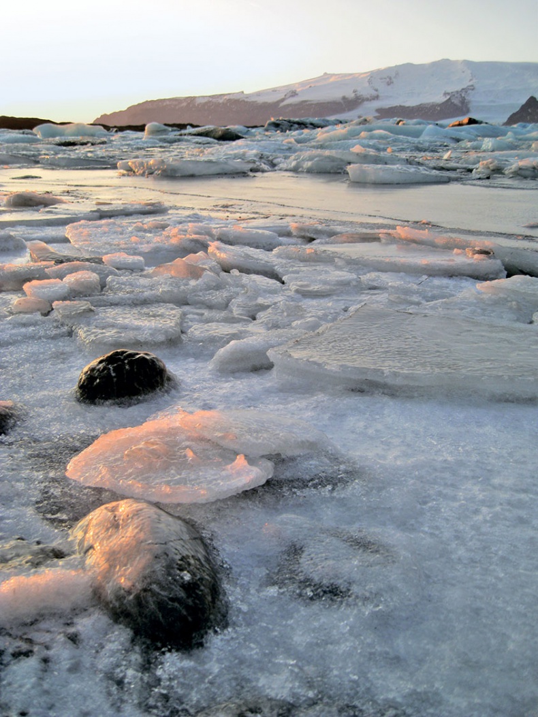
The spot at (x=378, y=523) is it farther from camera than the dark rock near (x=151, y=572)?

Yes

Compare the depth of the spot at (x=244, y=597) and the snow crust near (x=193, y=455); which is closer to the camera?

The spot at (x=244, y=597), by the look of it.

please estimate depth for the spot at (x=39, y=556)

Its depth is about 150.1 centimeters.

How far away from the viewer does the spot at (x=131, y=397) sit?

Maybe 214.8 centimeters.

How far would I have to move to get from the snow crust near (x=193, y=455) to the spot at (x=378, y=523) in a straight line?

My estimate is 39.3 centimeters.

